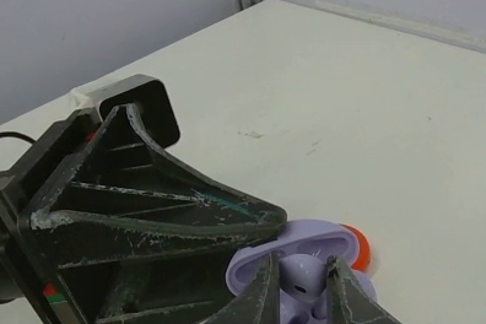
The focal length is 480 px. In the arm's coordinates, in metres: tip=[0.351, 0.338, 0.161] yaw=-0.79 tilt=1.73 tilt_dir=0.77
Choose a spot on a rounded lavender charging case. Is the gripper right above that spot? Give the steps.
Rounded lavender charging case: at (304, 243)
Spot straight below the gripper: (312, 310)
Error right in the image ≈ -0.001 m
Error up in the image ≈ 0.013 m
Image right, in the arm's axes = (cos(yaw), sin(yaw)) = (cos(-0.79), sin(-0.79)) = (0.704, -0.710)
Image up, in the arm's axes = (-sin(yaw), cos(yaw)) = (0.710, 0.704)
Move = error right × image right + error up × image up = -0.001 × (0.704, -0.710) + 0.013 × (0.710, 0.704) = (0.009, 0.010) m
Goal = tip + move = (0.351, 0.338) + (0.009, 0.010) = (0.360, 0.348) m
Distance to move = √(0.009² + 0.010²) = 0.013 m
Lined up (within 0.02 m)? 0.013 < 0.02, so yes
